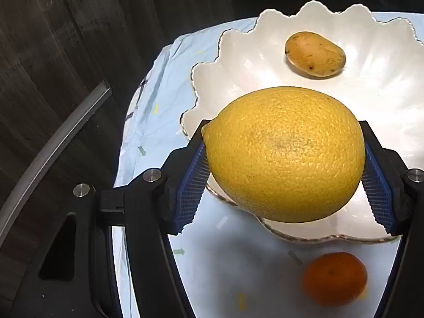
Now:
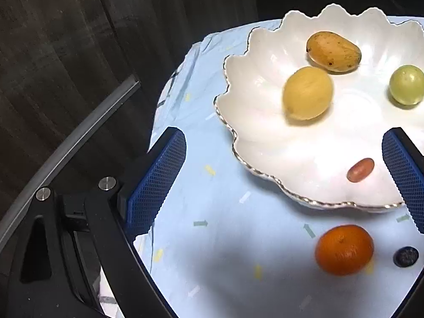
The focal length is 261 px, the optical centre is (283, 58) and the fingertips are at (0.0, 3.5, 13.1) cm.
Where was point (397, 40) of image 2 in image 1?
[384, 40]
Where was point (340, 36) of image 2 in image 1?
[321, 37]
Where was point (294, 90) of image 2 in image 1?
[270, 100]
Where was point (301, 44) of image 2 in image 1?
[278, 46]
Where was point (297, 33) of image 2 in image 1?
[274, 35]
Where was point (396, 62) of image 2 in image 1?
[383, 63]
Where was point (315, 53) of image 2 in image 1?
[294, 56]
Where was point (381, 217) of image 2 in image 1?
[374, 249]
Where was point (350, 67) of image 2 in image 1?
[332, 71]
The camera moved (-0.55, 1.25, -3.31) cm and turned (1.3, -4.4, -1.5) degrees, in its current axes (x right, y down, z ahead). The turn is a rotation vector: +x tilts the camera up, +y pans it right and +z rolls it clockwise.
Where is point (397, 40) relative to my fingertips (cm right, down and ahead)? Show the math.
In image 1: (384, 40)
Lens distortion: too large to triangulate
Depth ≈ 33.6 cm
Right of the camera ≈ 15.8 cm
Down from the camera ≈ -2.4 cm
Offset = (right, down, depth) - fingertips = (15.8, -2.4, 33.6) - (0.0, 3.5, 13.1) = (15.8, -5.9, 20.5) cm
If I closed now, would that point be between the fingertips? no
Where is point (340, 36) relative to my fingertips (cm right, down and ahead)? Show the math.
In image 1: (321, 37)
Lens distortion: small
Without the rotation = (321, 37) rotated by (-1.3, 4.4, 1.5) degrees = (342, 44)
Shift in y = 44 - 36 = 8 px, too small to triangulate
Depth ≈ 34.0 cm
Right of the camera = (x - centre x) * depth / focal length = (340 - 283) * 34.0 / 261 = 7.4 cm
Down from the camera = (y - centre y) * depth / focal length = (36 - 58) * 34.0 / 261 = -2.9 cm
Offset = (right, down, depth) - fingertips = (7.4, -2.9, 34.0) - (0.0, 3.5, 13.1) = (7.4, -6.4, 20.9) cm
If I closed now, would that point be between the fingertips? no
